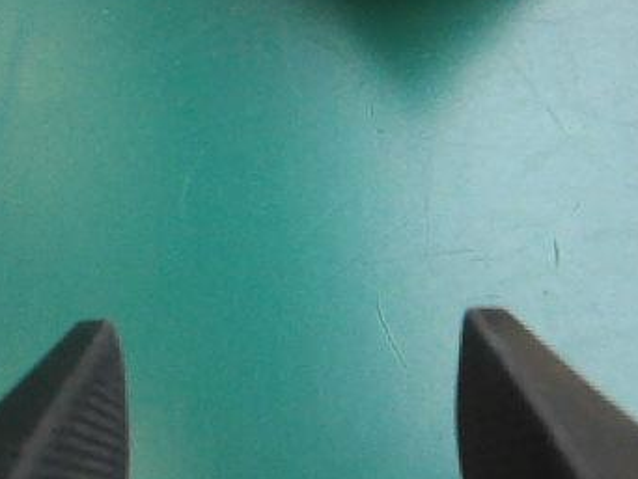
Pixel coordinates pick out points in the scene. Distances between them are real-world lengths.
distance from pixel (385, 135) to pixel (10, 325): 13.2 centimeters
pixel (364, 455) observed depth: 26.7 centimeters
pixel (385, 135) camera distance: 29.3 centimeters
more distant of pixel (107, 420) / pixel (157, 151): pixel (157, 151)
